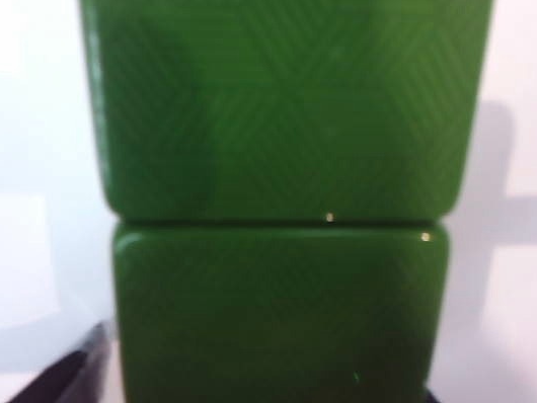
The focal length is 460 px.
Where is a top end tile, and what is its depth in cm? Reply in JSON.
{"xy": [282, 79], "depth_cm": 5.1}
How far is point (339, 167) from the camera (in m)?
0.055
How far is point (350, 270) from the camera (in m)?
0.061
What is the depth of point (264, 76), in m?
0.050
